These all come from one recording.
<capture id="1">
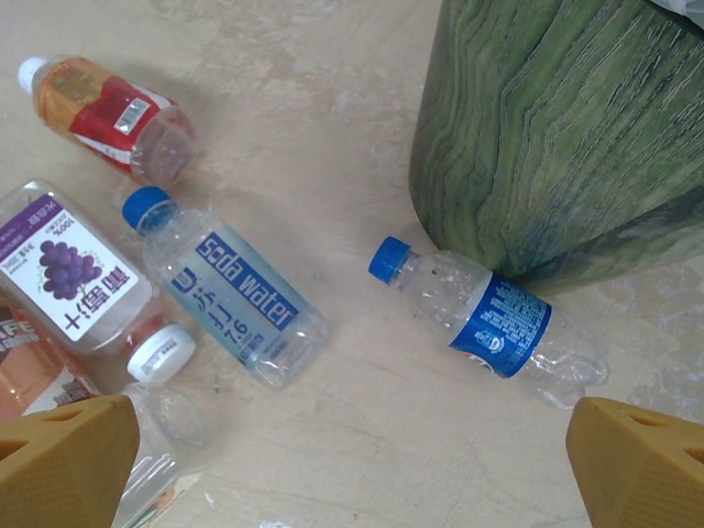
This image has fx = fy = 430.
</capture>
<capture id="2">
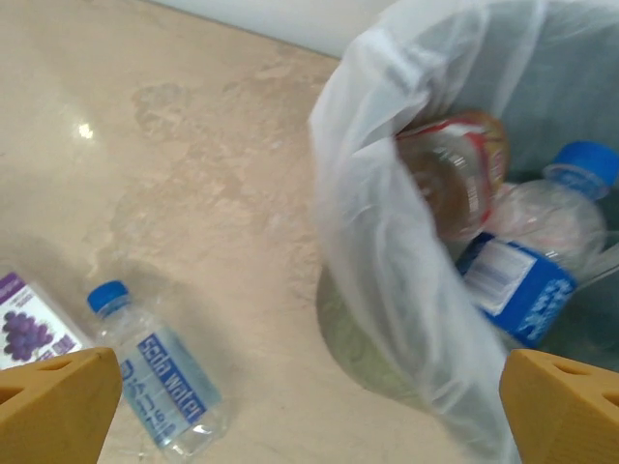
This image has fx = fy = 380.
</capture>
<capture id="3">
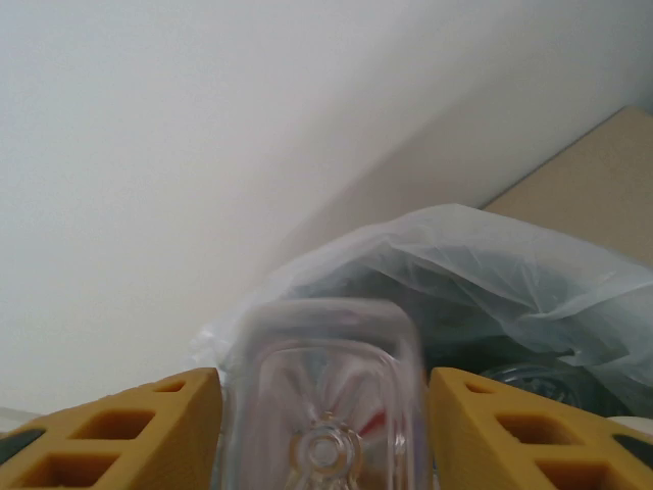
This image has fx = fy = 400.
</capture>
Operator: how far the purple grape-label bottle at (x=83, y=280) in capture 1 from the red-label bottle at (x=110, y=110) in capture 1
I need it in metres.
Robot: 0.113m
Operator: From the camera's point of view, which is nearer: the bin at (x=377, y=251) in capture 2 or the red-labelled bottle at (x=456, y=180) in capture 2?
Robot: the bin
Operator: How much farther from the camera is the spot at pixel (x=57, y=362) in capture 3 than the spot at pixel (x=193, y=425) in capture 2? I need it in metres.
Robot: 0.236m
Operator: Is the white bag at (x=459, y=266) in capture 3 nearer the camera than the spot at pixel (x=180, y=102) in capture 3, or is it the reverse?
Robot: the white bag at (x=459, y=266) in capture 3
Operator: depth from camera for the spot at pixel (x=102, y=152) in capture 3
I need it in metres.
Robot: 0.346m
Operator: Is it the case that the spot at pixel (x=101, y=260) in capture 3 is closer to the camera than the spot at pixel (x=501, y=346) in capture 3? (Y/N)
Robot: N
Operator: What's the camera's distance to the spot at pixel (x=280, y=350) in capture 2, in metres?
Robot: 0.370m
